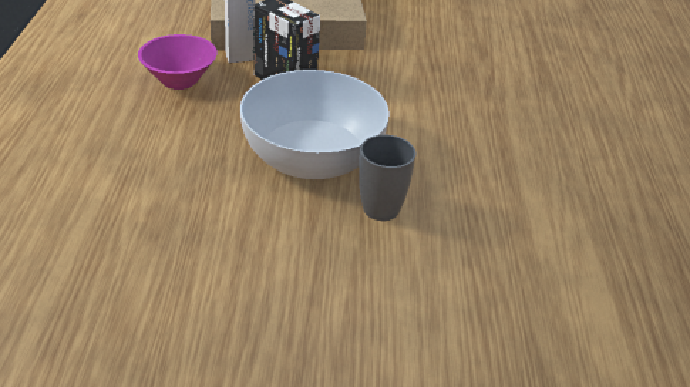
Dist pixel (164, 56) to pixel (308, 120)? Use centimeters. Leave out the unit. 19
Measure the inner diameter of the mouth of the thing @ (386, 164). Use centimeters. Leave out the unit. 4
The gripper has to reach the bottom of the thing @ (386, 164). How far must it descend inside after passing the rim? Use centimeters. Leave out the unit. 6
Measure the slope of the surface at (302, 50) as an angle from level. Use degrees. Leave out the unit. 90
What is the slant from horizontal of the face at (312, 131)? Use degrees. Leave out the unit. 0
